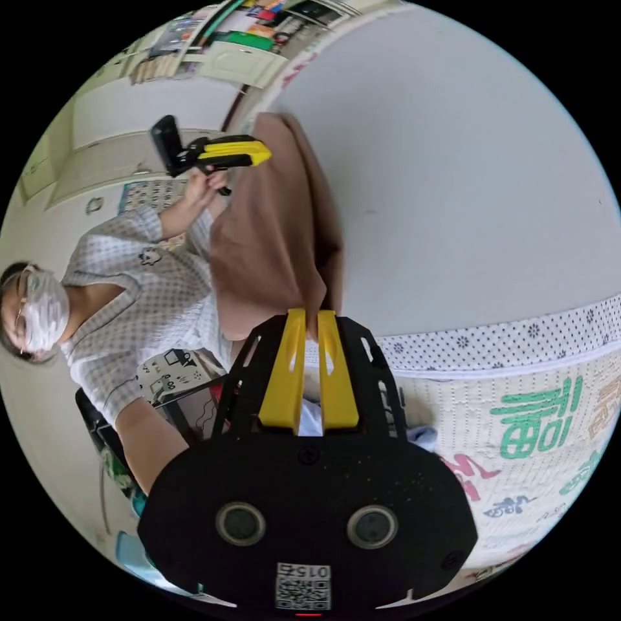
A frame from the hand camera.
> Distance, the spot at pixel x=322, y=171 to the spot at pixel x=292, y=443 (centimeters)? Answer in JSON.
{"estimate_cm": 21.9}
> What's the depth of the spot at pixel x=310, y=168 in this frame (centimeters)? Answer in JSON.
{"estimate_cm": 15.6}
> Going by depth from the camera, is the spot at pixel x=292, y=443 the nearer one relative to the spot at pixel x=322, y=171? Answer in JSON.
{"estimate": true}
